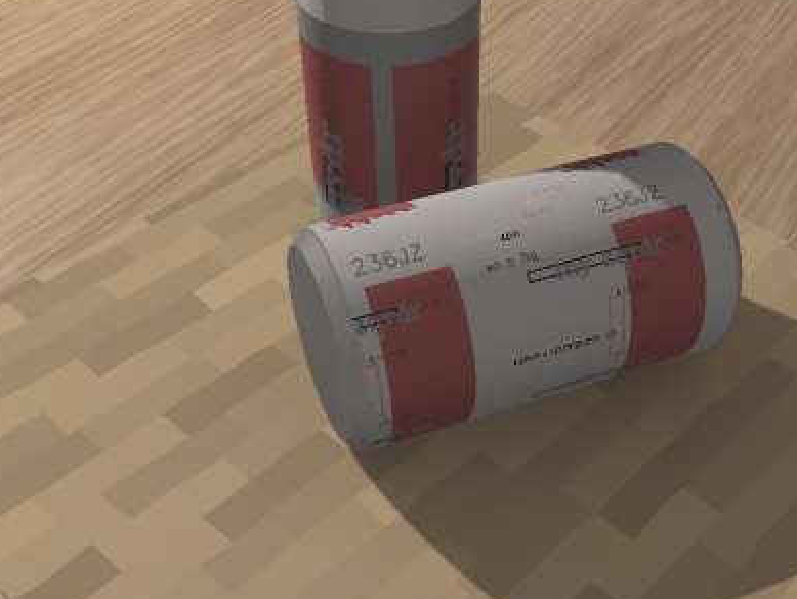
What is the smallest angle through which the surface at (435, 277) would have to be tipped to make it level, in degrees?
approximately 30 degrees
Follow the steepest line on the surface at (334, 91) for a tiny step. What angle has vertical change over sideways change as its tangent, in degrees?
approximately 90 degrees
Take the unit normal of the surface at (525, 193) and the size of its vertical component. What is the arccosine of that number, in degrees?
approximately 6 degrees
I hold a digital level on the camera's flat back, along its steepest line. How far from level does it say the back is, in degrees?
approximately 49 degrees
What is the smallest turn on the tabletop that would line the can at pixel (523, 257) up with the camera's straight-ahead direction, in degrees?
approximately 71 degrees
